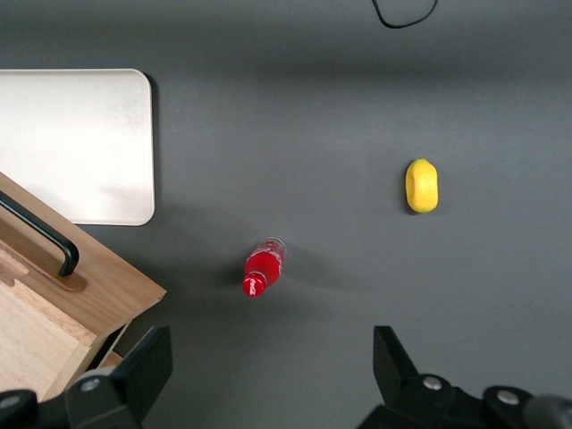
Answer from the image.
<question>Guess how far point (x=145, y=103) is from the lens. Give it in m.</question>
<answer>Point (x=145, y=103) sits about 0.59 meters away.</answer>
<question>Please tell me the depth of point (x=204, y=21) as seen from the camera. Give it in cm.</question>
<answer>Roughly 57 centimeters.</answer>
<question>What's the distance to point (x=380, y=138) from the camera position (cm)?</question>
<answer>57 centimeters, roughly.</answer>
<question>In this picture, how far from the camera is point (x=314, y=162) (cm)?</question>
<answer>About 58 centimeters.</answer>
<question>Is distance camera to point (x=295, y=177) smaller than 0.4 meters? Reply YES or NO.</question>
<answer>NO</answer>
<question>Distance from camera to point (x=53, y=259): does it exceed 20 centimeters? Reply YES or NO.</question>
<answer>YES</answer>
